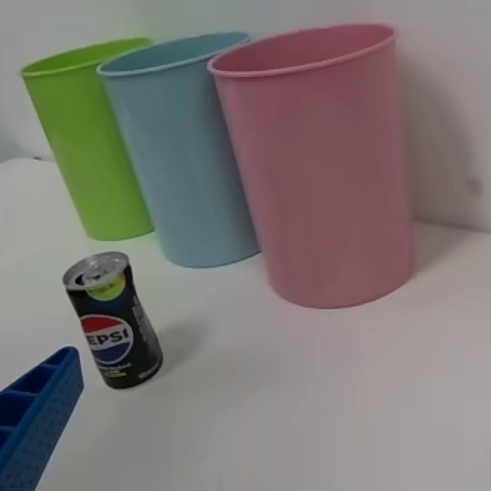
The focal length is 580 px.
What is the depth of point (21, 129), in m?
1.12
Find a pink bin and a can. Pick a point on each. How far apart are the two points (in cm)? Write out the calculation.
Pink bin: pixel (321, 160), depth ≈ 46.3 cm
Can: pixel (114, 320), depth ≈ 44.7 cm
Gap across the image ≈ 20.2 cm
Depth gap = 46.3 − 44.7 = 1.6 cm
Total distance = √(gap across the image² + depth gap²) = √(20.2² + 1.6²) = 20.3 cm
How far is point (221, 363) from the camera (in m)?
0.49
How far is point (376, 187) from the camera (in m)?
0.49
